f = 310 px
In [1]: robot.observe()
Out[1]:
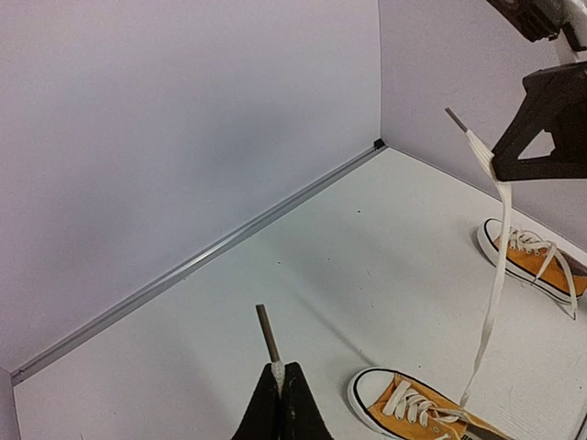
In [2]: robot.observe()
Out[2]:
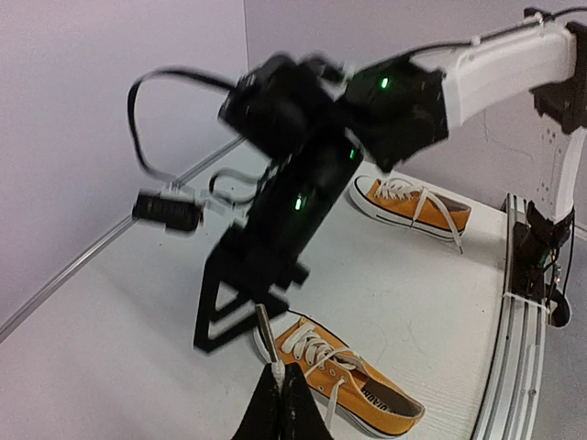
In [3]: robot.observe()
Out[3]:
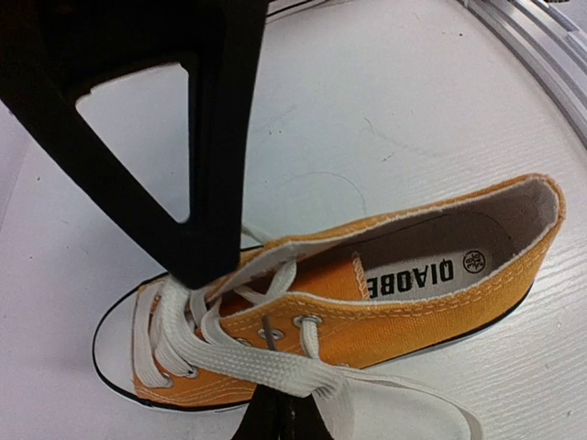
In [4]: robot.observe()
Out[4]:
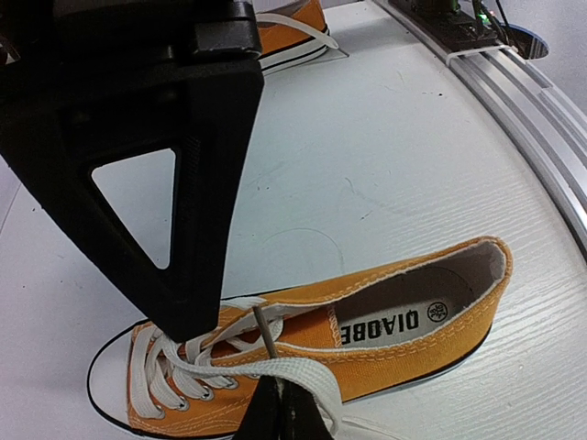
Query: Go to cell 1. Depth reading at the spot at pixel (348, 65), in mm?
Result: The depth is 676 mm.
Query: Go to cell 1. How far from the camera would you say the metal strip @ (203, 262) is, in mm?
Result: Somewhere near 623 mm.
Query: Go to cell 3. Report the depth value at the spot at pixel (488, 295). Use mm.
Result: The depth is 90 mm.
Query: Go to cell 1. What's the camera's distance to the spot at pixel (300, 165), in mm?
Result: Roughly 722 mm.
